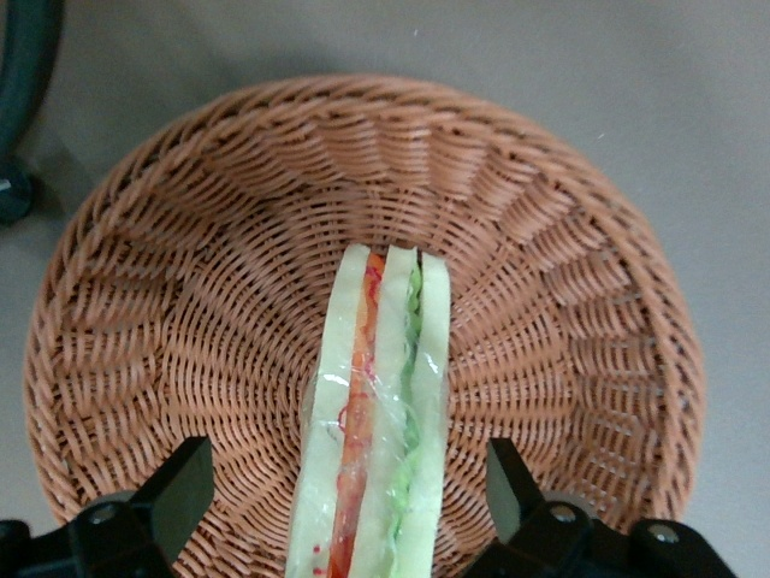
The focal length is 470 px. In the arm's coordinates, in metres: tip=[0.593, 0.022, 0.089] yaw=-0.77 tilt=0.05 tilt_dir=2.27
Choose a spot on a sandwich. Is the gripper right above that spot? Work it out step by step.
Sandwich: pixel (375, 422)
Spot straight below the gripper: (353, 444)
Error right in the image ≈ 0.007 m
Error up in the image ≈ 0.007 m
Image right, in the arm's axes = (cos(yaw), sin(yaw)) = (cos(-0.77), sin(-0.77)) = (0.718, -0.696)
Image up, in the arm's axes = (-sin(yaw), cos(yaw)) = (0.696, 0.718)
Move = error right × image right + error up × image up = 0.007 × (0.718, -0.696) + 0.007 × (0.696, 0.718) = (0.010, 0.000) m
Target = tip + move = (0.593, 0.022) + (0.010, 0.000) = (0.603, 0.022) m
Distance to move = √(0.010² + 0.000²) = 0.010 m
Lined up (within 0.02 m)? 0.010 < 0.02, so yes
